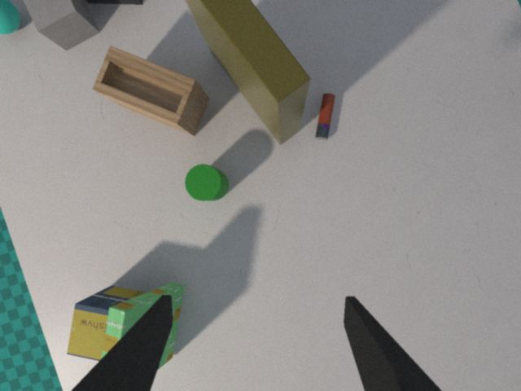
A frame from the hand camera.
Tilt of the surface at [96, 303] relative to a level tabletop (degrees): 89
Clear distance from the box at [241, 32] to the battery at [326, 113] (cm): 1.9
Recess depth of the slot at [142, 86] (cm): 1.6
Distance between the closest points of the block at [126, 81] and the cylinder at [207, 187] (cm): 4.2
